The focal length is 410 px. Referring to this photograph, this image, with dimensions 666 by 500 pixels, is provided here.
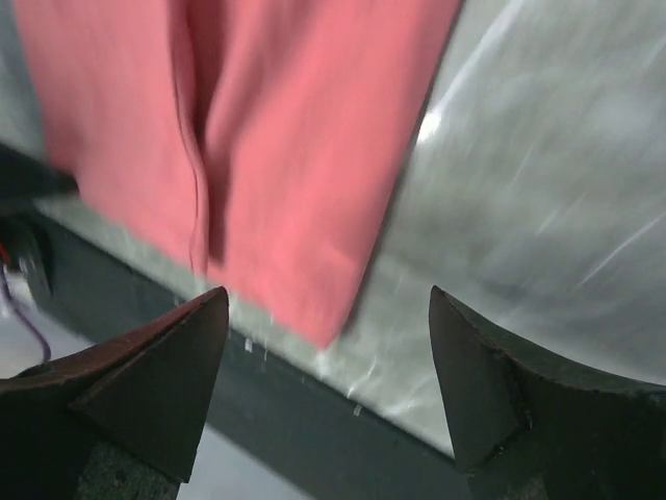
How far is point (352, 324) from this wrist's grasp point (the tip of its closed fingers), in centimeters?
6.2

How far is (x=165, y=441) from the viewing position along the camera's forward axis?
0.320 feet

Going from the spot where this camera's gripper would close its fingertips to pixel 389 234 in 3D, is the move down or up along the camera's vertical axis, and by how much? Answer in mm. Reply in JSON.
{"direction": "up", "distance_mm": 24}

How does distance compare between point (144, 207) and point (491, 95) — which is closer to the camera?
point (491, 95)

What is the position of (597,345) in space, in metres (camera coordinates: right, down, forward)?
(0.093, 0.035, 0.148)

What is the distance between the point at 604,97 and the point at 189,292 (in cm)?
24.6

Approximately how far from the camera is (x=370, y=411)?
0.750 ft

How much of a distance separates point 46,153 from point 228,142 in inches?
7.30

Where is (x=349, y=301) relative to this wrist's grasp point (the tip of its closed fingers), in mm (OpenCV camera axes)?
(9, 7, 42)

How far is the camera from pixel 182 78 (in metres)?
0.181

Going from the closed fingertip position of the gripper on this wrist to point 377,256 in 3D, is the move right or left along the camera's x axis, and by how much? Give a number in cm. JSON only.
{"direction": "right", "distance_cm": 2.1}

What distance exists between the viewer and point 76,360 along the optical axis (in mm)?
83

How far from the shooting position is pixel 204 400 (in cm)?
12.4

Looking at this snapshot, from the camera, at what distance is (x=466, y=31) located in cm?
12.7

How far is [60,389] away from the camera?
0.205ft

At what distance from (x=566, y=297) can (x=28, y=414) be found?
0.154 m

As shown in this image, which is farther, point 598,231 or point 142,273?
point 142,273

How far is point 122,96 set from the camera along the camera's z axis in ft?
0.708

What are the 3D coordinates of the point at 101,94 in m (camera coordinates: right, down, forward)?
(-0.134, -0.085, 0.225)

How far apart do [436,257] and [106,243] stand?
253mm

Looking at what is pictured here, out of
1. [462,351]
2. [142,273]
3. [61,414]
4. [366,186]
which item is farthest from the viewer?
[142,273]

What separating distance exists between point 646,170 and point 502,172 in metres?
0.040

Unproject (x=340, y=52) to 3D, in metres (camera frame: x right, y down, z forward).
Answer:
(0.000, -0.072, 0.150)

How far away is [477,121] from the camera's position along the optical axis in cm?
13.7

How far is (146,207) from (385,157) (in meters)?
0.159

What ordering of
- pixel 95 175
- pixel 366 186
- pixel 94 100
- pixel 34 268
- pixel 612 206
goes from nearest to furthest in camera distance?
pixel 612 206
pixel 366 186
pixel 94 100
pixel 95 175
pixel 34 268

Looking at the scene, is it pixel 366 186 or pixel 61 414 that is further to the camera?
pixel 366 186
